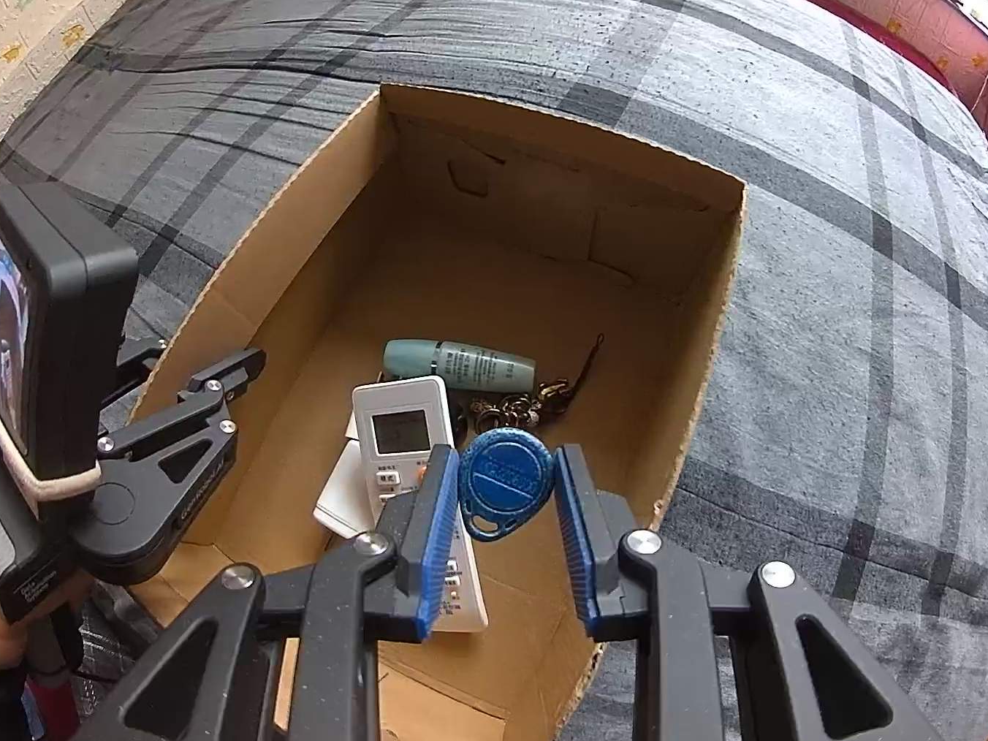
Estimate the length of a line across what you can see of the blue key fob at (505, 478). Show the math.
Real span ≈ 2.9 cm
Opposite edges: (505, 427), (505, 536)
Apparent span = 536 - 427 = 109 px
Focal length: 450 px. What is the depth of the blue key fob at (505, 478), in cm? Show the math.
Distance from the camera = focal length · real span / apparent span = 450 · 2.9 / 109 = 12.0 cm
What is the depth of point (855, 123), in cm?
37.5
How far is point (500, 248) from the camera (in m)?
0.30
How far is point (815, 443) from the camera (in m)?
0.24
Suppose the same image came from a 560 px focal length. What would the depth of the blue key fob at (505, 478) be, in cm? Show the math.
Distance from the camera = focal length · real span / apparent span = 560 · 2.9 / 109 = 14.9 cm
